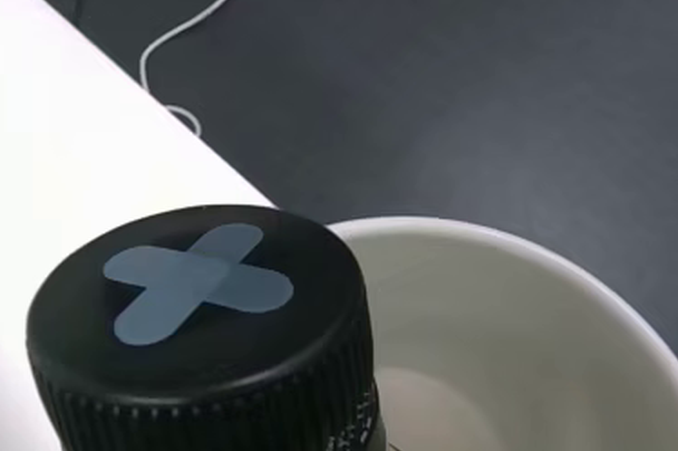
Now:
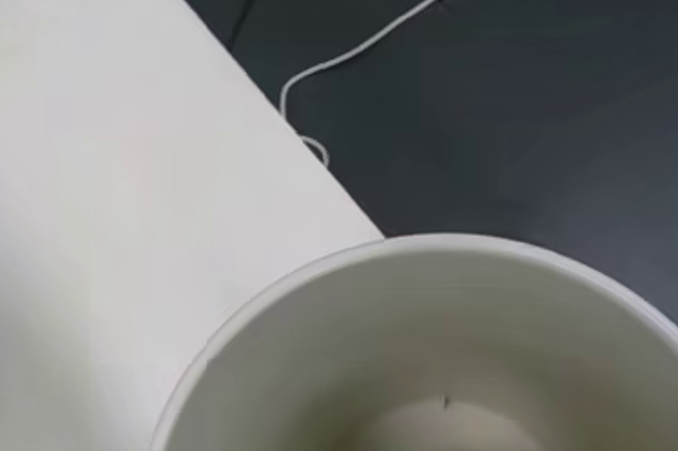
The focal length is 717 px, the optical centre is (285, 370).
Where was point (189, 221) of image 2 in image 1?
[73, 224]
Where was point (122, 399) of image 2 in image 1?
[36, 422]
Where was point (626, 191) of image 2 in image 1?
[496, 120]
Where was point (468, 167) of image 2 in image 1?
[342, 116]
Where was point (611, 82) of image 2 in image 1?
[467, 13]
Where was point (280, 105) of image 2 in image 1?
[141, 79]
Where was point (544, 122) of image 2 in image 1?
[409, 61]
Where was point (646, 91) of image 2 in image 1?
[500, 19]
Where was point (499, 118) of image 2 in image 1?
[364, 63]
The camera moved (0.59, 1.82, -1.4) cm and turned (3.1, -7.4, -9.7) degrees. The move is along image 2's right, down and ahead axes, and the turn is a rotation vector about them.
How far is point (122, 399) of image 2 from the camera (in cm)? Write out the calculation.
In image 1: (36, 422)
Lens distortion: small
With the camera's turn undone = (36, 422) rotated by (-3.1, 7.4, 9.7) degrees = (127, 425)
Shift in y = 425 - 399 = 26 px
Pixels from centre = 425 - 370 = 55 px
Depth = (focal length * move down - pixels from centre * move ahead) / shift = (717 * 1.82 - 55 * (-1.4)) / 26 = (1304.94 - (-77)) / 26 = 1381.94 / 26 = 53.2 cm
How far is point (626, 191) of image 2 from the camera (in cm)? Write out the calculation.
In image 1: (496, 120)
Lens distortion: small
With the camera's turn undone = (496, 120) rotated by (-3.1, 7.4, 9.7) degrees = (635, 199)
Shift in x = 635 - 626 = 9 px, too small to triangulate
Depth: about 120.7 cm
